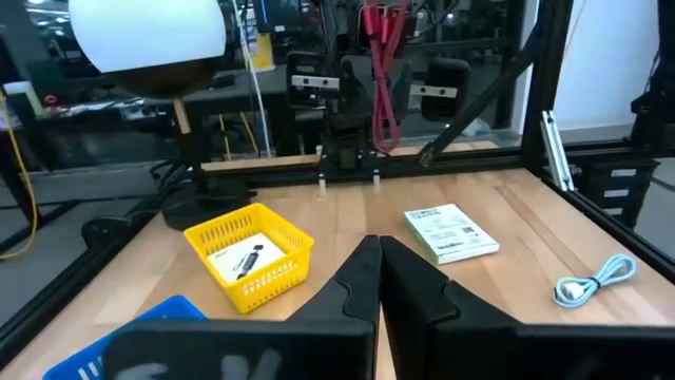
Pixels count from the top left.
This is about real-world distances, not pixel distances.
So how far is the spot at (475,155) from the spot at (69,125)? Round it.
222 cm.
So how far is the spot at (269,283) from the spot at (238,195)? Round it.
27 cm.
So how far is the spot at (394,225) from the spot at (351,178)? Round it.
18 cm.
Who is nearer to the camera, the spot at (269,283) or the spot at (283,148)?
The spot at (269,283).
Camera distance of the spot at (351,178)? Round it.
68 cm.
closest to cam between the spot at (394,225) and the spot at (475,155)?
The spot at (394,225).
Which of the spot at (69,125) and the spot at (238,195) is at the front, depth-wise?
The spot at (238,195).
